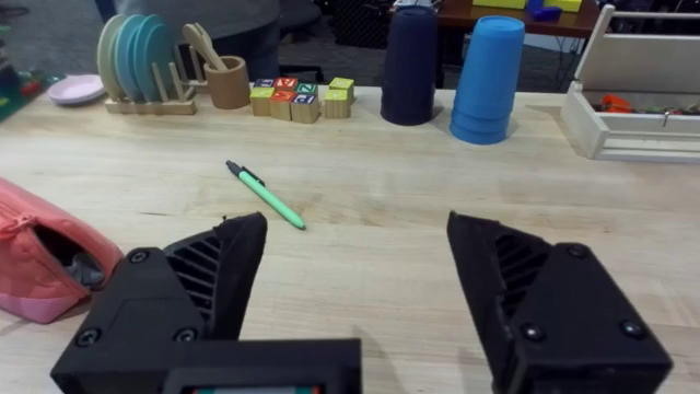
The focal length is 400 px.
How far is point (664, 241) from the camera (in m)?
0.384
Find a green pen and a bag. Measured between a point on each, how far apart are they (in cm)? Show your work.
Green pen: at (254, 182), depth ~ 43.9 cm
Bag: at (59, 258), depth ~ 30.5 cm
Offset in the image plane ~ 13.1 cm
Depth offset = 43.9 - 30.5 = 13.4 cm
Straight-line distance = sqrt(offset in the image plane**2 + depth offset**2) = sqrt(13.1**2 + 13.4**2) = 18.7 cm
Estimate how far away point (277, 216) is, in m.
0.412
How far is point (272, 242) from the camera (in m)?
0.384
